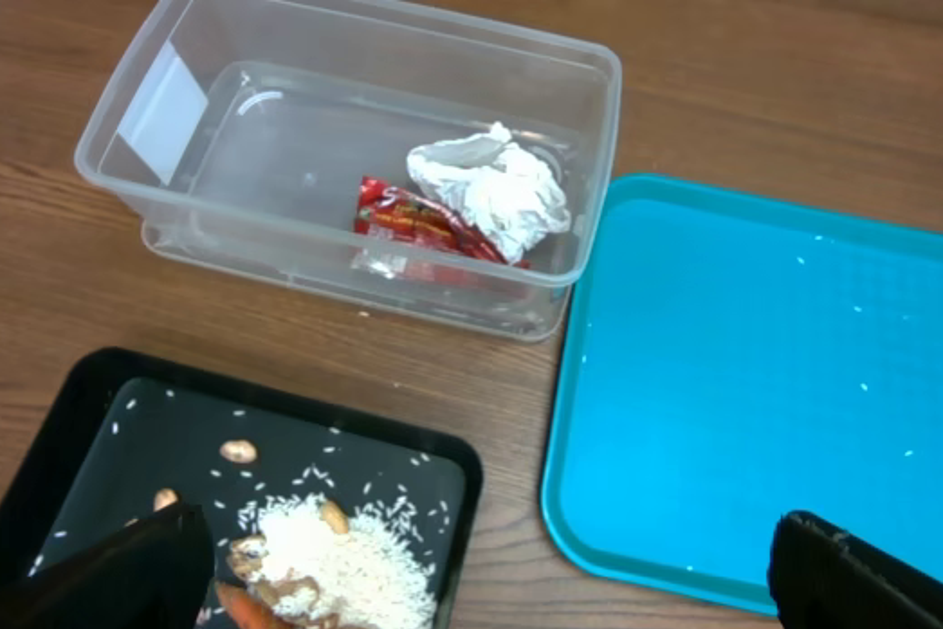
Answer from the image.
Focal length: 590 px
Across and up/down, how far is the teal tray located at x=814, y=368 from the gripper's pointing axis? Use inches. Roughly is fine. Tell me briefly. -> The gripper should go 9 in right and 6 in down.
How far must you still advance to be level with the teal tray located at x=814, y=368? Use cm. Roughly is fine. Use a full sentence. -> Along the gripper's pointing direction, the teal tray located at x=814, y=368 lies ahead of the fingertips by 30 cm.
